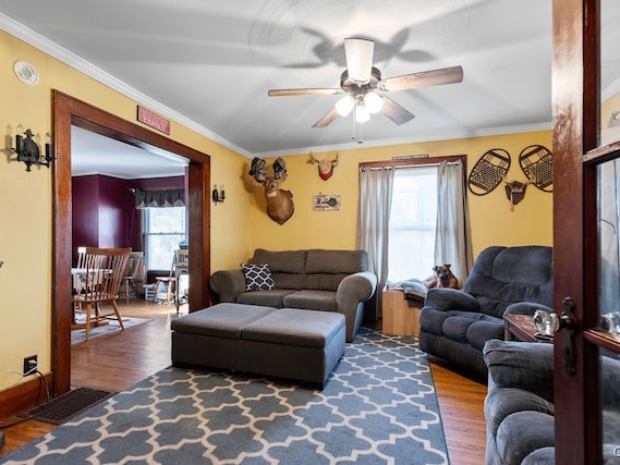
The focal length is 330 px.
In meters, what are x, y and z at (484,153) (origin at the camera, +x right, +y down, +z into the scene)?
(2.06, -0.94, 3.92)

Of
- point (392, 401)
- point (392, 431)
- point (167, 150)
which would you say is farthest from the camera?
point (167, 150)

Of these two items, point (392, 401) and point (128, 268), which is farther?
point (128, 268)

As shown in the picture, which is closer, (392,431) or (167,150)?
(392,431)

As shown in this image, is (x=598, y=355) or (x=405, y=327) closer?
(x=598, y=355)

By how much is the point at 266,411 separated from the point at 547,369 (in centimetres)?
154

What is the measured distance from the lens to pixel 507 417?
1.18 m

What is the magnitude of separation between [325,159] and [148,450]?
3.74 m

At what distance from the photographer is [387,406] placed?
2.14 m

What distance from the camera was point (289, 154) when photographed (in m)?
4.79

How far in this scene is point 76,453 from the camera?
1.64m

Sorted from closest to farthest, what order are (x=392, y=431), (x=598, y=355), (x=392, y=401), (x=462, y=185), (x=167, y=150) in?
(x=598, y=355) → (x=392, y=431) → (x=392, y=401) → (x=167, y=150) → (x=462, y=185)

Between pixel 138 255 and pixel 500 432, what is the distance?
257 inches

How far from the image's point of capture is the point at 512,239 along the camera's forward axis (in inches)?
152

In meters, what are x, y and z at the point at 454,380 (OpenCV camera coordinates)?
(1.12, 1.14, 2.56)

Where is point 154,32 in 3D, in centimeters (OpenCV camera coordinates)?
(-99, -127, 209)

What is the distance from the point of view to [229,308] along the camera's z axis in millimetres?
3101

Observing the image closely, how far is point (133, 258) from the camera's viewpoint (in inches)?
249

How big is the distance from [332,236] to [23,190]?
331cm

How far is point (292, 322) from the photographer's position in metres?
2.62

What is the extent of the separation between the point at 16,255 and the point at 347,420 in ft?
7.40

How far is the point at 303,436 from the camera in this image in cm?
181

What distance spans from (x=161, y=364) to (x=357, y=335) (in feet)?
6.57
